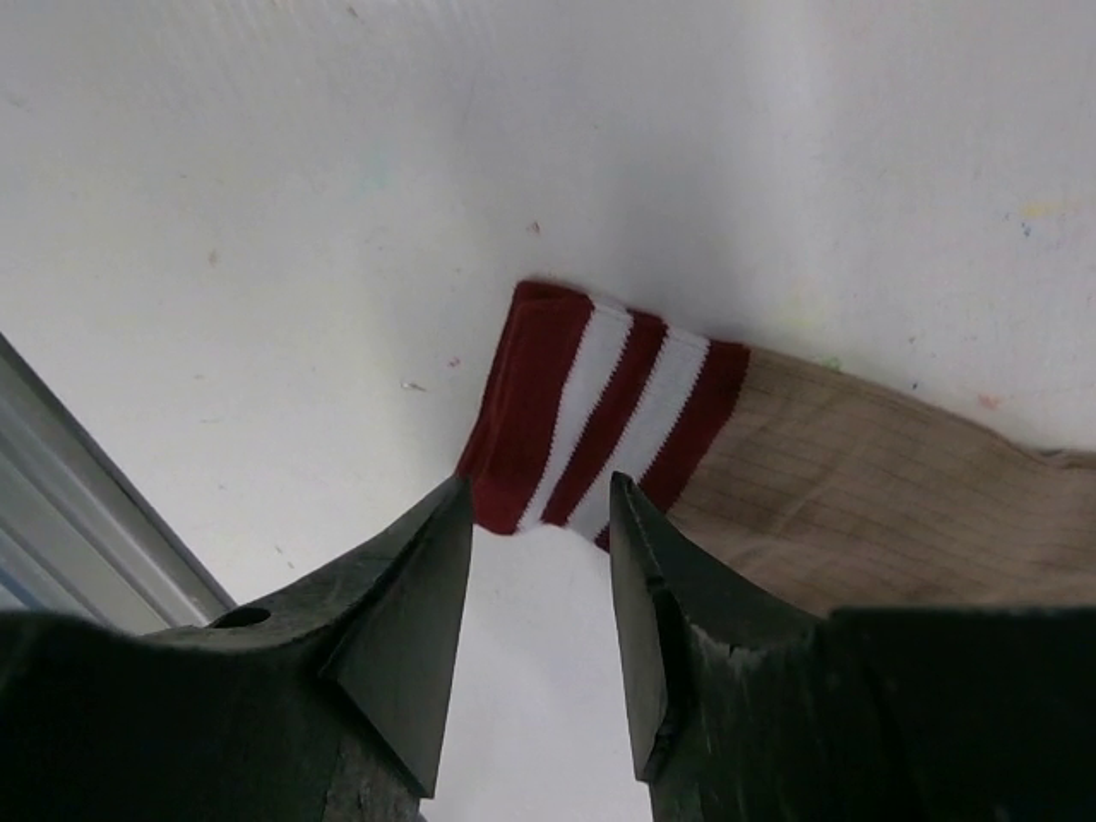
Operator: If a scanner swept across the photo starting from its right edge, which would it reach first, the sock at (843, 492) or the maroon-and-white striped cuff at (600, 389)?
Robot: the sock
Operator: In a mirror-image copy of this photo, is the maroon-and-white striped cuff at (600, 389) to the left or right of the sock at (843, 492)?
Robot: right
